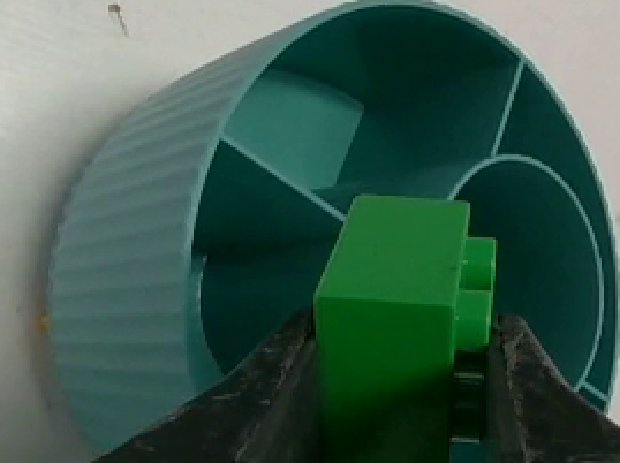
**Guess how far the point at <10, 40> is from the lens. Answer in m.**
0.263 metres.

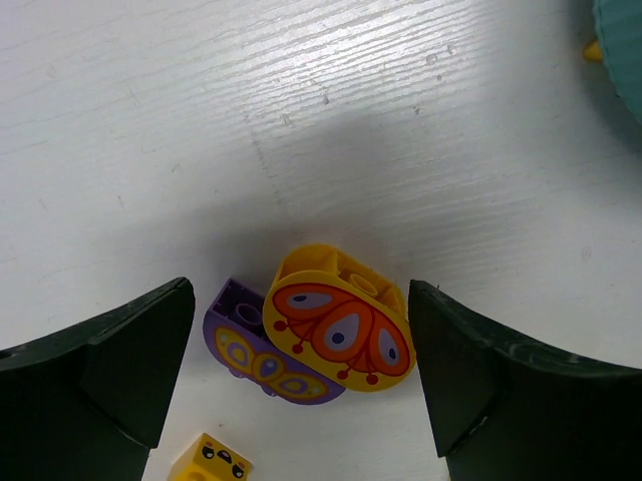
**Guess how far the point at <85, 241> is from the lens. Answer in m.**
0.179 metres.

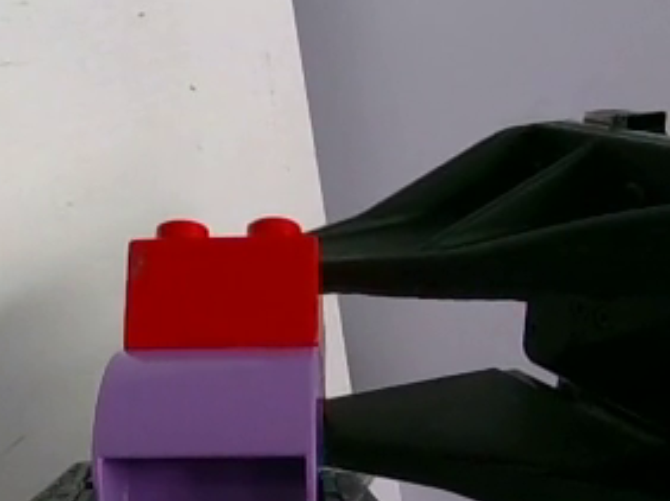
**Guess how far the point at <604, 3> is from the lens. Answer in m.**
0.621 metres.

